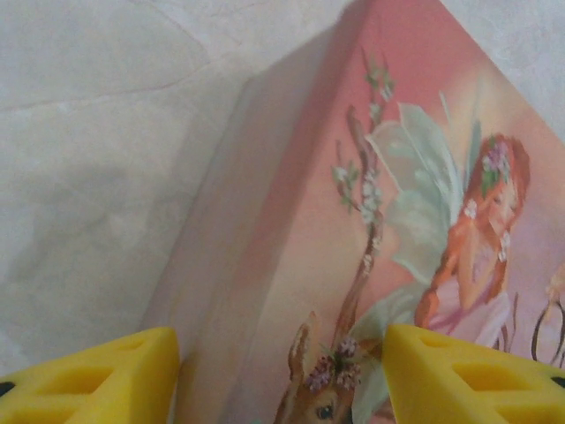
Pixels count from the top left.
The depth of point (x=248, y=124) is 13 cm.
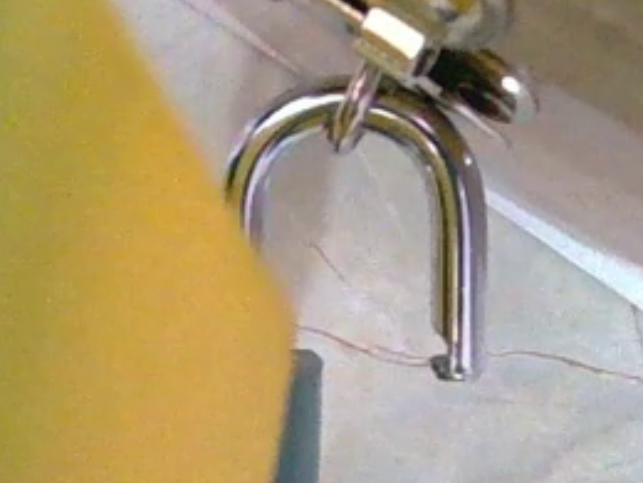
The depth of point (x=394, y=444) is 12 cm.
